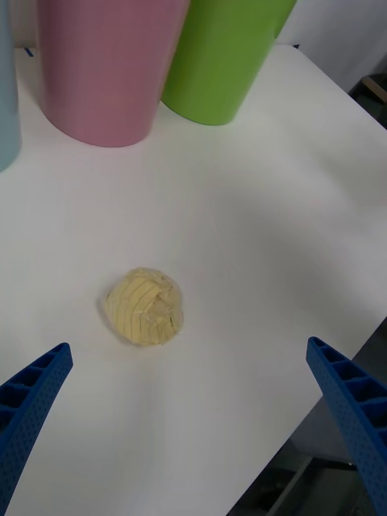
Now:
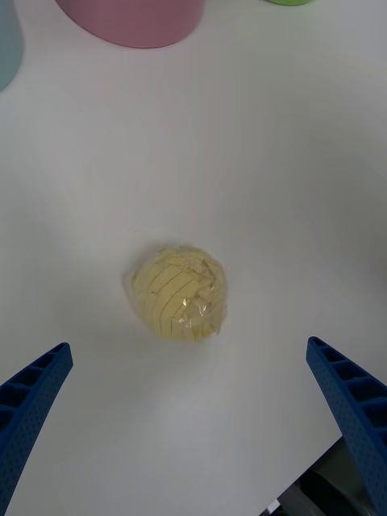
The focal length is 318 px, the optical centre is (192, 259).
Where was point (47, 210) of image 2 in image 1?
[33, 253]
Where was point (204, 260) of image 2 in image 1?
[162, 276]
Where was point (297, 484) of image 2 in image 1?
[261, 486]
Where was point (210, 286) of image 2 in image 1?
[169, 291]
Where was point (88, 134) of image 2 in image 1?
[67, 199]
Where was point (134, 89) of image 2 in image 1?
[103, 171]
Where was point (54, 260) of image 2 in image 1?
[38, 289]
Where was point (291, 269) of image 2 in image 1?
[233, 296]
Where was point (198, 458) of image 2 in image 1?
[168, 458]
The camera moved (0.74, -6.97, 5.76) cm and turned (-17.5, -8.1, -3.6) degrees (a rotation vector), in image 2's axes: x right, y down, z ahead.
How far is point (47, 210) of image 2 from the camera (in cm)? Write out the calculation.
Same point in image 1: (33, 253)
Lens distortion: small
Without the rotation = (33, 253) rotated by (17.5, 8.1, 3.6) degrees = (83, 147)
Parallax in y = 147 - 210 = -63 px
Pixels from centre = 147 - 259 = -112 px
Depth = (focal length * move down - pixels from centre * move ahead) / parallax = (318 * (-6.97) - (-112) * 5.76) / (-63) = (-2216.46 - (-645.12)) / (-63) = -1571.34 / (-63) = 24.9 cm
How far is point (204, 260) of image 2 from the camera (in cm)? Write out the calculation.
Same point in image 1: (162, 276)
Lens distortion: small
Without the rotation = (162, 276) rotated by (17.5, 8.1, 3.6) degrees = (209, 177)
Parallax in y = 177 - 260 = -83 px
Pixels from centre = 177 - 259 = -82 px
Depth = (focal length * move down - pixels from centre * move ahead) / parallax = (318 * (-6.97) - (-82) * 5.76) / (-83) = (-2216.46 - (-472.32)) / (-83) = -1744.14 / (-83) = 21.0 cm
